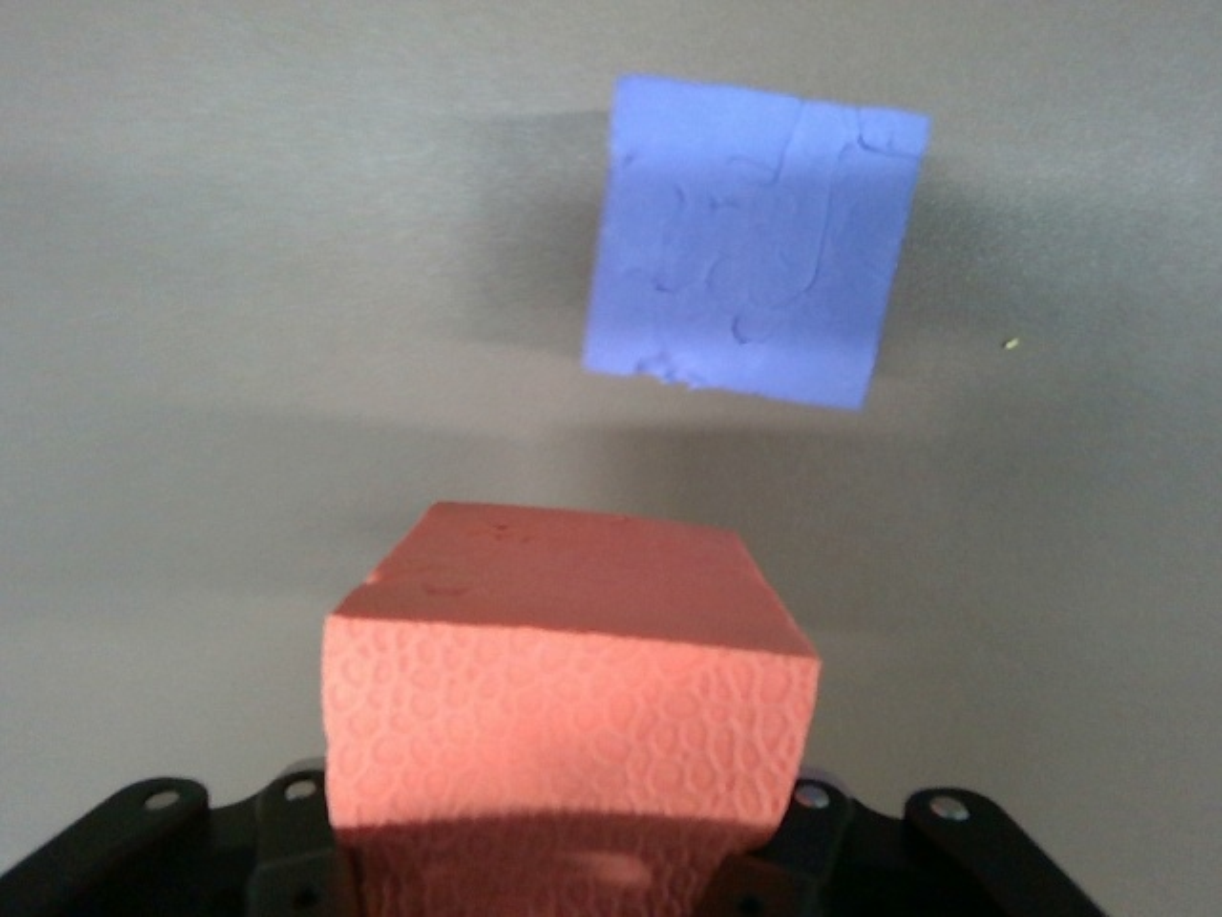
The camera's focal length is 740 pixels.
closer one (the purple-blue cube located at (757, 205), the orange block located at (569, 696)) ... the orange block
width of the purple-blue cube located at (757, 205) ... 6.0 cm
